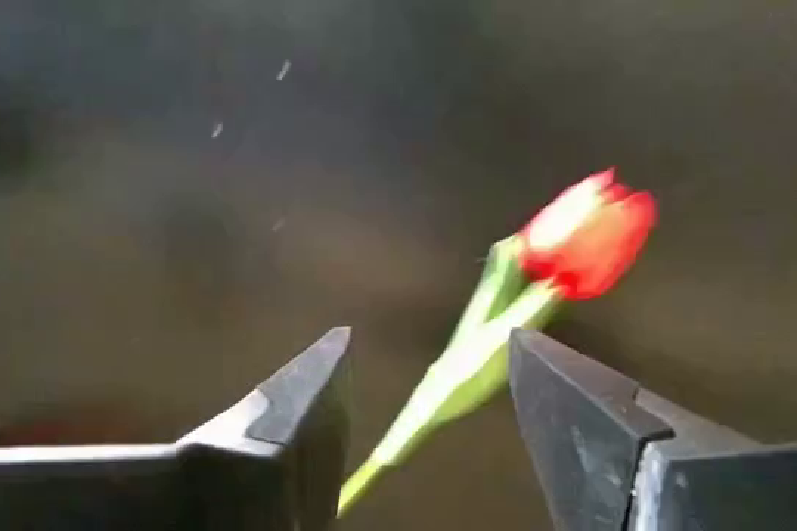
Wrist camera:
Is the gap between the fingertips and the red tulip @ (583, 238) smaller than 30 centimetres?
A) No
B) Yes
B
